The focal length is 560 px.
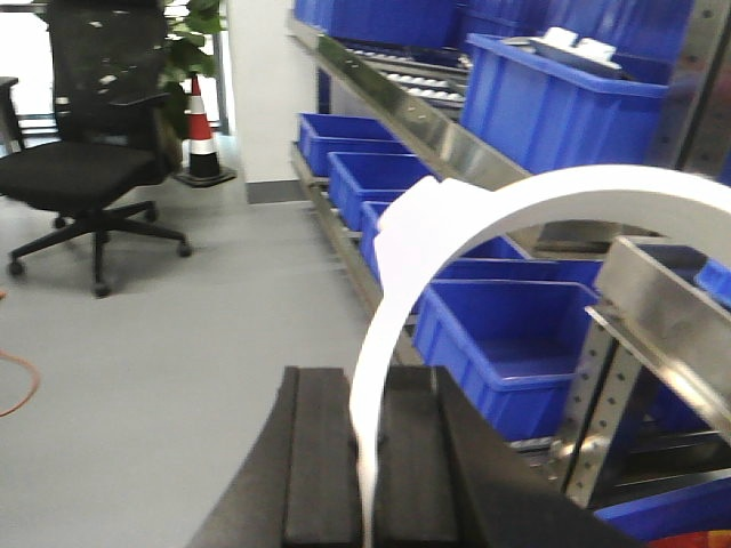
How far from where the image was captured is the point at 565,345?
144.6cm

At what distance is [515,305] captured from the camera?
4.525 ft

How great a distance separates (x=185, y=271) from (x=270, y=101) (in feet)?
2.796

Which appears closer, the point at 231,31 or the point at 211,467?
the point at 211,467

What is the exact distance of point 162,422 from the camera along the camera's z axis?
60.91 inches

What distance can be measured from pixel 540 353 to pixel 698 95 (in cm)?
86.6

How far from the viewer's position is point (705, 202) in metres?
0.130

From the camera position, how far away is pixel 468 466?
0.276ft

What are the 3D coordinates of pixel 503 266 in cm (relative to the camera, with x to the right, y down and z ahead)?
(35.6, 3.2, 146.4)

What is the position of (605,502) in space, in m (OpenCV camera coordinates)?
(0.406, 0.421, 0.965)

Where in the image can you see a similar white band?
(514, 188)

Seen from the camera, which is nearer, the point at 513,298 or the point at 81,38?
the point at 513,298

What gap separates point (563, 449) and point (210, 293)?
1.440 meters

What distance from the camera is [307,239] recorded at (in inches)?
97.40

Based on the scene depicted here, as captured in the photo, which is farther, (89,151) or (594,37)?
(89,151)

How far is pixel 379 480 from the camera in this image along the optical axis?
8.4 centimetres

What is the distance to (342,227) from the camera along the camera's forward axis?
71.46 inches

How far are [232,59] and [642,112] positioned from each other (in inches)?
78.74
